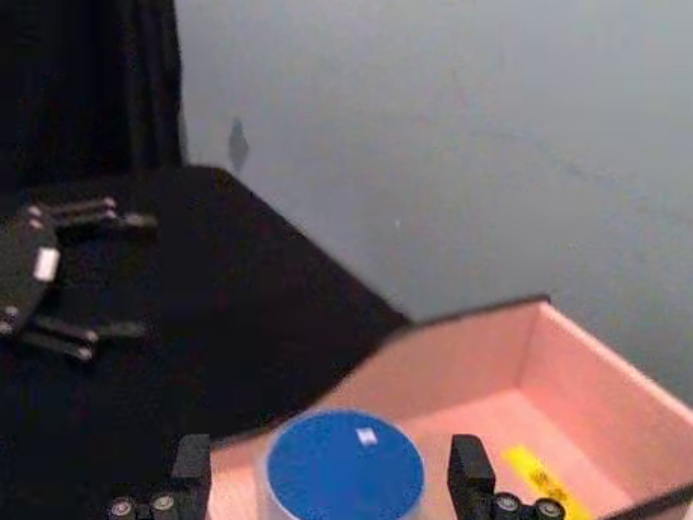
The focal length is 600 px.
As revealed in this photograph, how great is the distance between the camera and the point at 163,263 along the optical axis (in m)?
0.586

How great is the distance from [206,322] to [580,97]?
33.1 cm

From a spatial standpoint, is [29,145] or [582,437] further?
[29,145]

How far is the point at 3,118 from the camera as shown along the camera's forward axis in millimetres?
802

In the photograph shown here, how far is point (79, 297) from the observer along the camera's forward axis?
1.713 feet

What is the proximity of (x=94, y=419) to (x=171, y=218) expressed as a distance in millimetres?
328

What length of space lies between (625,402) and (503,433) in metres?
0.060

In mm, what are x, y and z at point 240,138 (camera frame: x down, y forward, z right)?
(-158, 765, -138)

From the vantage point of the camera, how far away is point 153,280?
558mm

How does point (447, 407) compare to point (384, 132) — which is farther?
point (384, 132)

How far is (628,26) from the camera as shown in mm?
304

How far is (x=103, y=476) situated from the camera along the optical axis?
13.91 inches

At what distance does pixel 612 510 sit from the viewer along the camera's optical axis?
0.257 m

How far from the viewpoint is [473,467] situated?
0.490 feet

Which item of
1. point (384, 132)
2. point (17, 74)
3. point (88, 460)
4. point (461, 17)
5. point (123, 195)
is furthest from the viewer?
point (17, 74)

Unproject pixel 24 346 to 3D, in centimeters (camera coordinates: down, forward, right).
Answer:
(4.4, 28.6, -16.1)

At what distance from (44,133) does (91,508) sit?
67.3cm

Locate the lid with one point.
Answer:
[344,470]
